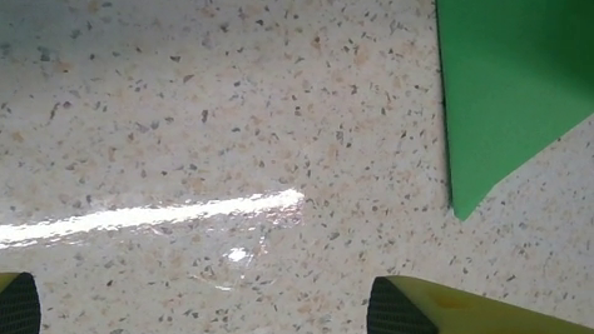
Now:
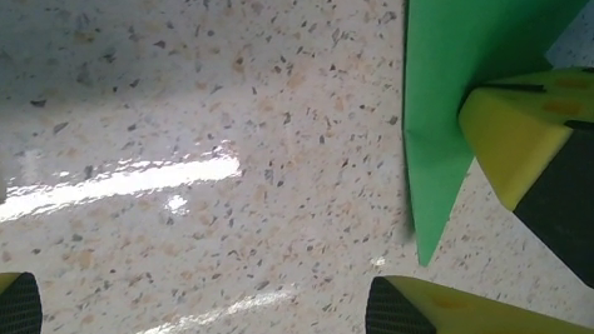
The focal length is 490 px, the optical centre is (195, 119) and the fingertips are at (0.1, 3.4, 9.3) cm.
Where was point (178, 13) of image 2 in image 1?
[273, 0]
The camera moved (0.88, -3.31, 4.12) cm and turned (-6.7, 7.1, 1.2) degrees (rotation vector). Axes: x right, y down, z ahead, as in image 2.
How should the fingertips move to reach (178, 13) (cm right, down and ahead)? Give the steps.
In image 1: (273, 0)
Lens distortion: small
With the camera's turn undone = (273, 0) rotated by (6.7, -7.1, -1.2) degrees = (210, -62)
Parallax in y = -62 - 13 = -75 px
Pixels from centre = -62 - 119 = -181 px
Depth = (focal length * move down - pixels from centre * move ahead) / parallax = (490 * (-3.31) - (-181) * 4.12) / (-75) = (-1621.9 - (-745.72)) / (-75) = -876.18 / (-75) = 11.7 cm
Right of the camera = (x - centre x) * depth / focal length = (178 - 195) * 11.7 / 490 = -0.4 cm
Down from the camera = (y - centre y) * depth / focal length = (13 - 119) * 11.7 / 490 = -2.5 cm
Offset = (right, down, depth) - fingertips = (-0.4, -2.5, 11.7) - (0.1, 3.4, 9.3) = (-0.5, -5.9, 2.4) cm
Between the fingers? no
